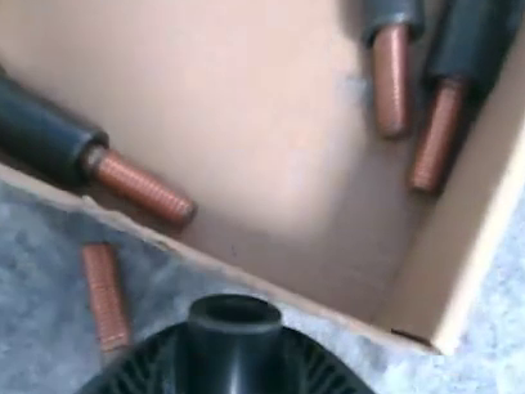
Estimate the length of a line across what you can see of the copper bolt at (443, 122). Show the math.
True size ≈ 3.2 cm
Edge pixels: (422, 190), (457, 80)
Size in pixels = √((457 − 422)² + (190 − 80)²) = 115 px
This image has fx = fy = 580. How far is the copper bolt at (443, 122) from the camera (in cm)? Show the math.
Depth = focal length × true size / size in pixels = 580 × 3.2 / 115 = 16.1 cm
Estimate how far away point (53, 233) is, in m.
0.18
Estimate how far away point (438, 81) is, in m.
0.17
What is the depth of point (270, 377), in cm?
11.7
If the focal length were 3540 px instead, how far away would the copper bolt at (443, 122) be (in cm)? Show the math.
Depth = focal length × true size / size in pixels = 3540 × 3.2 / 115 = 98.5 cm
